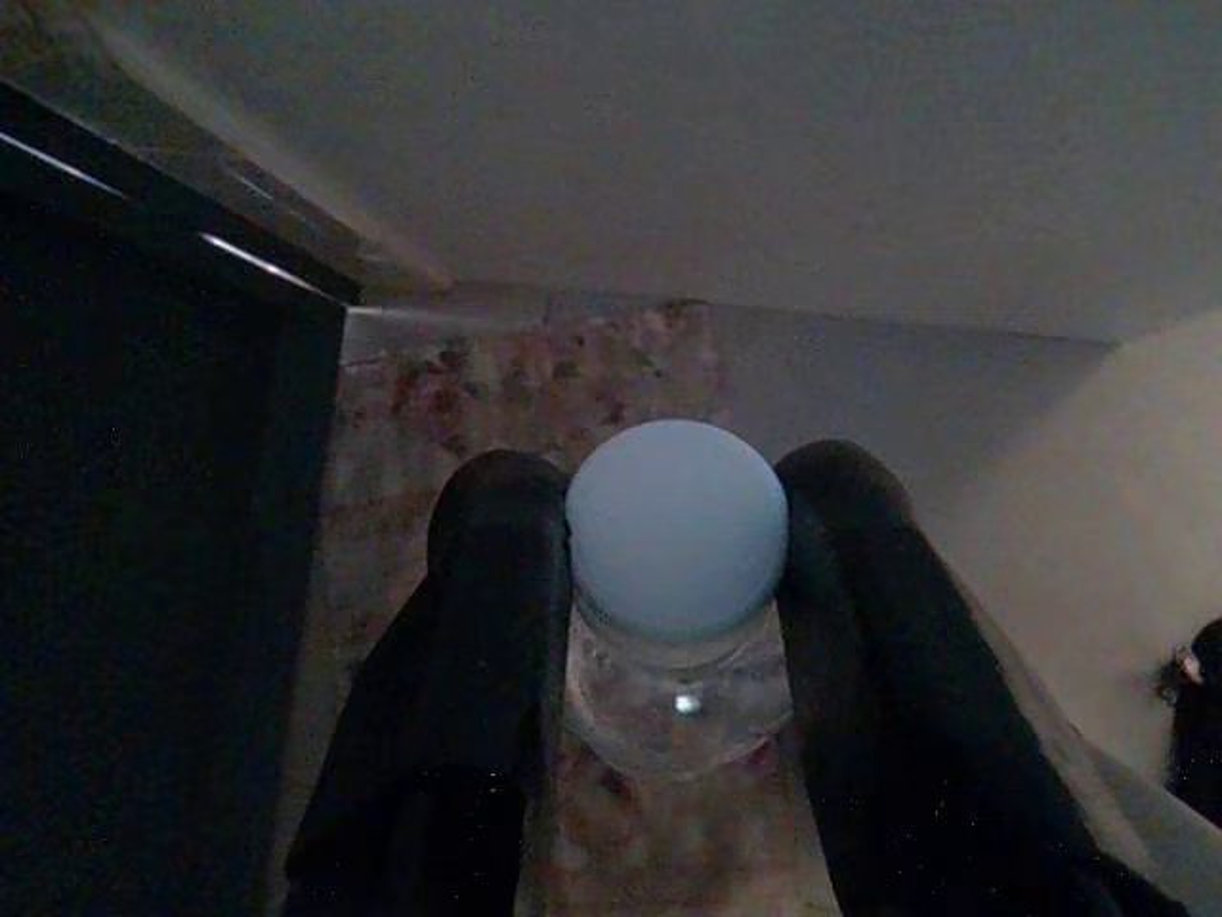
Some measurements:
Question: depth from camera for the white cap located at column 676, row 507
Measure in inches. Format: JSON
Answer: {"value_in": 3.5}

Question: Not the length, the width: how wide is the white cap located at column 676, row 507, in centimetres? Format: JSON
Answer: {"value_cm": 2.5}

